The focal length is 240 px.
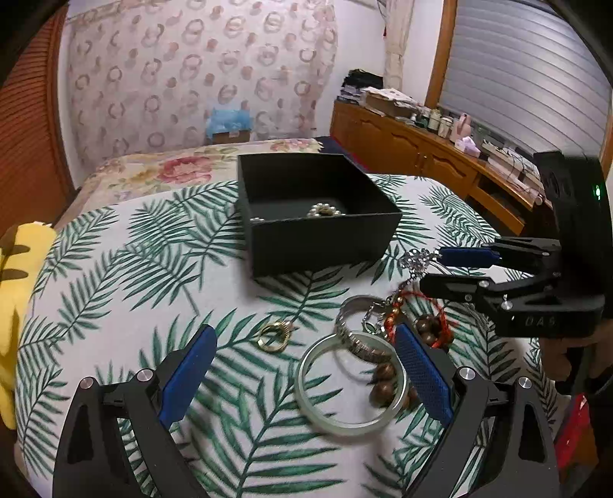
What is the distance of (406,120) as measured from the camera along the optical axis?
1.38 m

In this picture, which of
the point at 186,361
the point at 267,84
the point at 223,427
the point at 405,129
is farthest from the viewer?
the point at 267,84

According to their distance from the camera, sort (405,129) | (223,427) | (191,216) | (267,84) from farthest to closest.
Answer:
(267,84) → (405,129) → (191,216) → (223,427)

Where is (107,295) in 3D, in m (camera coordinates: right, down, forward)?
(-0.175, 0.031, 0.151)

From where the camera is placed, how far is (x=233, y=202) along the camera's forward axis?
0.27 metres

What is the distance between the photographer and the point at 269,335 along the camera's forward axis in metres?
0.16

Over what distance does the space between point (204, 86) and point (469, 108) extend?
206.0cm

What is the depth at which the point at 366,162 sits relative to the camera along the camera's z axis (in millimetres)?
1749

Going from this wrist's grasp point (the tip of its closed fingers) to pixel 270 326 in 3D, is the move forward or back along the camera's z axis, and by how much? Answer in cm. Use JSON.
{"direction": "forward", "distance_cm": 3.0}

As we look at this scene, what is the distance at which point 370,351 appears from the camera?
0.490 ft

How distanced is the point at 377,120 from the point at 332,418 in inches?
74.48

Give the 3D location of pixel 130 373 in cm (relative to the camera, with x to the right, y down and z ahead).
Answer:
(-12.1, 7.8, 11.5)

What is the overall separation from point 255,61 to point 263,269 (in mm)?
2043

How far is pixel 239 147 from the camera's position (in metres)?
1.15

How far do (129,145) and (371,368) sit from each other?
2180mm

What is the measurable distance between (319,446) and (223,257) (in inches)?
6.65

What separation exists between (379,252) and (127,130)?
210.6 cm

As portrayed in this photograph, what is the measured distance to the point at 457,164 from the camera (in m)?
1.07

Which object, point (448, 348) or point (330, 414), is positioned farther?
point (448, 348)

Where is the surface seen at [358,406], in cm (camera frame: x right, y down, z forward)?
(3.3, 9.3, 12.8)

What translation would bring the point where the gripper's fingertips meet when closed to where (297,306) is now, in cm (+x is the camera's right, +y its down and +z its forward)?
(-0.7, 0.0, 4.7)

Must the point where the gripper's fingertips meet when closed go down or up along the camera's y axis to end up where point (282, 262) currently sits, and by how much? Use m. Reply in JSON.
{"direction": "up", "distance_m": 0.033}

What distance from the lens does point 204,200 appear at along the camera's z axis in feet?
0.85

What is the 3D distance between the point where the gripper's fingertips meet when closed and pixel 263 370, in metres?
0.05

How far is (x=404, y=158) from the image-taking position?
1402 millimetres

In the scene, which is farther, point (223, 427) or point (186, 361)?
point (223, 427)

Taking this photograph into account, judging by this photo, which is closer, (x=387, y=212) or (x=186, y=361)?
(x=186, y=361)
